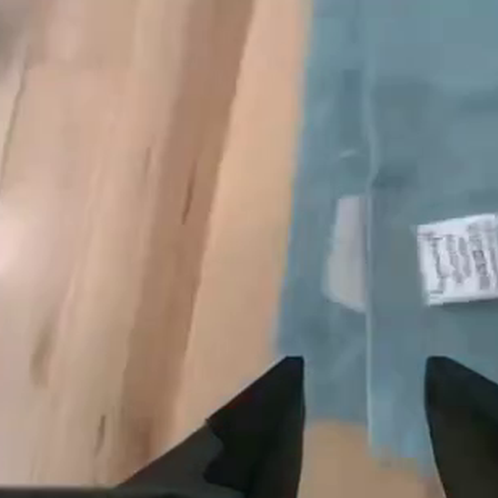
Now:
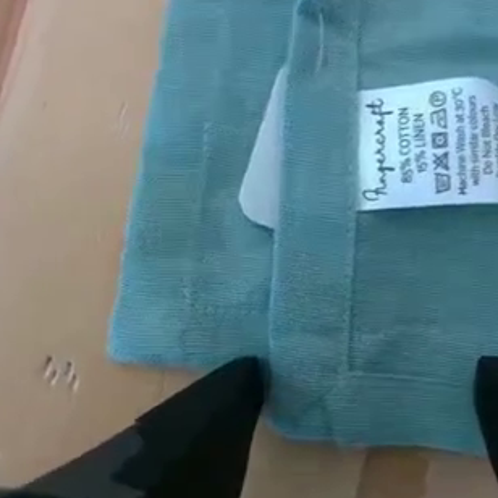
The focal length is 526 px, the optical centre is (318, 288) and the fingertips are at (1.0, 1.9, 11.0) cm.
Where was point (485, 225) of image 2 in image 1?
out of view
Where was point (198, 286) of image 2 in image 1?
[322, 359]
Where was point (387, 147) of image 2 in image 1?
[441, 262]
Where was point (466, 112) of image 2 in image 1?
[495, 236]
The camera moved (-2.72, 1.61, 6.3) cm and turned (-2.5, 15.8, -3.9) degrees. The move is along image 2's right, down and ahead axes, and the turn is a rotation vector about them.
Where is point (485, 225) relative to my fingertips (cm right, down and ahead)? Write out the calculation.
In image 1: out of view, so can't triangulate
Depth ≈ 11.2 cm
Right of the camera = (x - centre x) · depth / focal length = (485 - 318) · 11.2 / 526 = 3.6 cm
Down from the camera = (y - centre y) · depth / focal length = (225 - 288) · 11.2 / 526 = -1.3 cm
Offset = (right, down, depth) - fingertips = (3.6, -1.3, 11.2) - (1.0, 1.9, 11.0) = (2.6, -3.2, 0.2) cm
Between the fingers? no
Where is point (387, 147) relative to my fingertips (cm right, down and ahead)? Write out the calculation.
In image 1: (441, 262)
Lens distortion: small
With the camera's turn undone = (441, 262) rotated by (2.5, -15.8, 3.9) degrees = (296, 243)
Disparity in y = 243 - 147 = 96 px
Pixels from centre = 243 - 288 = -45 px
Depth = (focal length · move down - pixels from centre · move ahead) / disparity = (526 · 1.61 - (-45) · 6.3) / 96 = (846.86 - (-283.5)) / 96 = 1130.36 / 96 = 11.8 cm
Right of the camera = (x - centre x) · depth / focal length = (387 - 318) · 11.8 / 526 = 1.5 cm
Down from the camera = (y - centre y) · depth / focal length = (147 - 288) · 11.8 / 526 = -3.2 cm
Offset = (right, down, depth) - fingertips = (1.5, -3.2, 11.8) - (1.0, 1.9, 11.0) = (0.5, -5.1, 0.8) cm
Between the fingers? no
